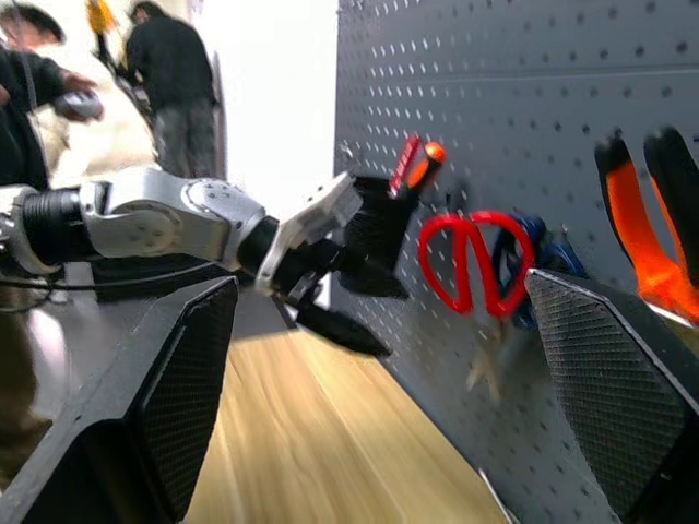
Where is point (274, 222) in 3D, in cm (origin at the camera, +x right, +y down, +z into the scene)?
(-5.6, -3.1, 35.2)

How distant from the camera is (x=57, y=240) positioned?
318mm

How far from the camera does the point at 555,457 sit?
346mm

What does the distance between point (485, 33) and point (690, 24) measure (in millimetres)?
163

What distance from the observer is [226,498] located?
0.417 meters

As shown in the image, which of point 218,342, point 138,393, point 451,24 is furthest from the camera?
point 451,24

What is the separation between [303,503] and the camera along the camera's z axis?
1.353 feet

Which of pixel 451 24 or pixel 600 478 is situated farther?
pixel 451 24

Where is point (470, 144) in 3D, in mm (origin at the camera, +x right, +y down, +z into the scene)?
(118, -107, 396)

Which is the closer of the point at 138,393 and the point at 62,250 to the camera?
the point at 138,393

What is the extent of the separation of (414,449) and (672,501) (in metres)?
0.452

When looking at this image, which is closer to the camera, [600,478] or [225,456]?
[600,478]

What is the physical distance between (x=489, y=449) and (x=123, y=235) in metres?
0.389

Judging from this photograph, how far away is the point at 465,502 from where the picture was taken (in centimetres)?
41.1

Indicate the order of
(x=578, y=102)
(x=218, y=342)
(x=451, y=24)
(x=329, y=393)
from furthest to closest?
(x=329, y=393) > (x=451, y=24) > (x=578, y=102) > (x=218, y=342)

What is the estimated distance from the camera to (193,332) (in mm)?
75

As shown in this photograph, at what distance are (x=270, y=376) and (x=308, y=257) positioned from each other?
31.8 centimetres

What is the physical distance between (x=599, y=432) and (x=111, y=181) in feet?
1.152

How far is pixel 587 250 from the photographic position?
29.3cm

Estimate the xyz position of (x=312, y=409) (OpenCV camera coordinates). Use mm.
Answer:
(-38, 191, 540)

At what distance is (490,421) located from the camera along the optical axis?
1.372 ft

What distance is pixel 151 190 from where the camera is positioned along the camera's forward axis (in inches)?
12.57

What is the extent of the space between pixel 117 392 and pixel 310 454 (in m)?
0.455
